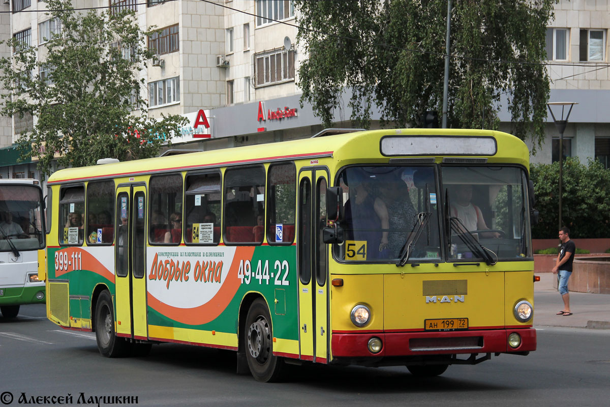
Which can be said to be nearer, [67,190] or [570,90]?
[67,190]

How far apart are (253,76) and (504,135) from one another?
3836 cm

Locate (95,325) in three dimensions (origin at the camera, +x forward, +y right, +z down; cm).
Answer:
(1574, -324, 189)

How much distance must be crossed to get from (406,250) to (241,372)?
118 inches

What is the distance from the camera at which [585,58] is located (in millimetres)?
44406

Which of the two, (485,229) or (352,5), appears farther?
(352,5)

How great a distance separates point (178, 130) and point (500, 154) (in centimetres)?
2838

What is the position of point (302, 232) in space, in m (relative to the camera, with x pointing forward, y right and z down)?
(10.96, -0.02, 0.31)

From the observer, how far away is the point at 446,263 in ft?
34.1

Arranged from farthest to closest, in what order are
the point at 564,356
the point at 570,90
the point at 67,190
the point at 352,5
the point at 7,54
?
1. the point at 7,54
2. the point at 570,90
3. the point at 352,5
4. the point at 67,190
5. the point at 564,356

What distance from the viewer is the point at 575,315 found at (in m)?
21.1

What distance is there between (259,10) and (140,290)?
3476cm

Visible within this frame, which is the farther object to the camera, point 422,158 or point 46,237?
point 46,237

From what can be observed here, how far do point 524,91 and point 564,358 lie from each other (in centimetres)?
1775

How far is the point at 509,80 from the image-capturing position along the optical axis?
100.0 ft

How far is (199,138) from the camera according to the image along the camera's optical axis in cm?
5009

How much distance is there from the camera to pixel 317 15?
104 ft

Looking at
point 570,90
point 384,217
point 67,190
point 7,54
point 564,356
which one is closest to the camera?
point 384,217

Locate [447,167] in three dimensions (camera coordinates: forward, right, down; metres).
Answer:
(10.68, 1.50, -0.38)

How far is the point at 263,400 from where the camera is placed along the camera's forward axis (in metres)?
10.1

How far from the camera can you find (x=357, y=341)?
397 inches

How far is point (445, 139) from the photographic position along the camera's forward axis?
35.1 ft

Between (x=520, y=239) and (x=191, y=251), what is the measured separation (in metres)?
4.50
